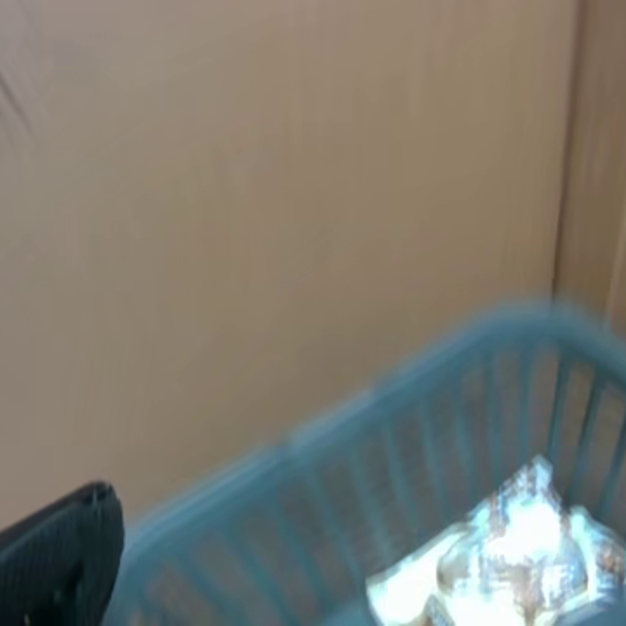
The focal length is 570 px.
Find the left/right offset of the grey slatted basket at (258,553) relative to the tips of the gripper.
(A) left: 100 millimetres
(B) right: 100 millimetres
(A) left: 100 millimetres
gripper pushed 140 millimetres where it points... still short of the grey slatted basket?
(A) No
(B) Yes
(B) Yes
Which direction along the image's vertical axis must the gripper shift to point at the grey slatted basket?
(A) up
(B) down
(B) down
